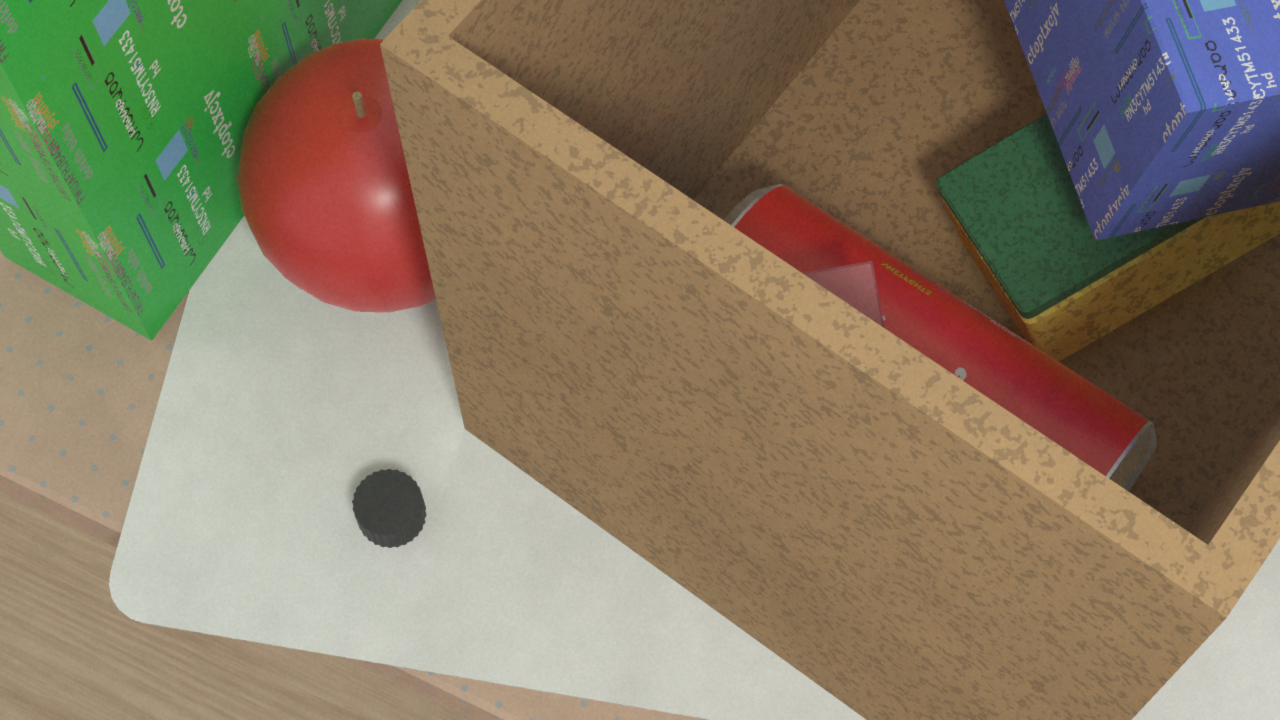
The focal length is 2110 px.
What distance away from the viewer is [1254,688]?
0.601 meters

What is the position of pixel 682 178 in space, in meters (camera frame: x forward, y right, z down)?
(0.634, 0.013, -0.055)

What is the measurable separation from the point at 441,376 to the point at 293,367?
45 mm

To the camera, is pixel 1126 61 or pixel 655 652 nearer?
pixel 1126 61

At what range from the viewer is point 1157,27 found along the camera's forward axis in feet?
1.677

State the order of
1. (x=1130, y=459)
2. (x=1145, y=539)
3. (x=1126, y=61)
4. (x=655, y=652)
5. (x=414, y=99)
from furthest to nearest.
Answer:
(x=655, y=652), (x=1130, y=459), (x=1126, y=61), (x=414, y=99), (x=1145, y=539)

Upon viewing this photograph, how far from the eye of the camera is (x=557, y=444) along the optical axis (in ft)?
1.902

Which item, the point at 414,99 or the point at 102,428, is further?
the point at 102,428

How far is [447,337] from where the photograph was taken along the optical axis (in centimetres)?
56.7

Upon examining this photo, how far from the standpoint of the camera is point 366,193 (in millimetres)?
585

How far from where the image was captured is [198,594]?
61.3 centimetres

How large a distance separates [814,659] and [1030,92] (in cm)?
20.6

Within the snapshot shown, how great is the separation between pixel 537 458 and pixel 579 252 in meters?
0.164

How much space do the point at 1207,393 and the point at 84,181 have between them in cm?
33.1

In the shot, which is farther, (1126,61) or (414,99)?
(1126,61)

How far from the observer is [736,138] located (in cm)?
65.9

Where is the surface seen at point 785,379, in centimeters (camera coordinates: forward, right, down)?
(43.1, 3.0, 0.4)

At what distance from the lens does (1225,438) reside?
2.059ft

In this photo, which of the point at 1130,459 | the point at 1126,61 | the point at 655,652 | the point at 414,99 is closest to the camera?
the point at 414,99

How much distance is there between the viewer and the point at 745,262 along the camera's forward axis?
410 millimetres

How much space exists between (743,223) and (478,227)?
0.134 metres

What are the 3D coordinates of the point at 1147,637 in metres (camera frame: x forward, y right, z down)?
(0.414, 0.100, 0.055)

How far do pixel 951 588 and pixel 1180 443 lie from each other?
0.188 m
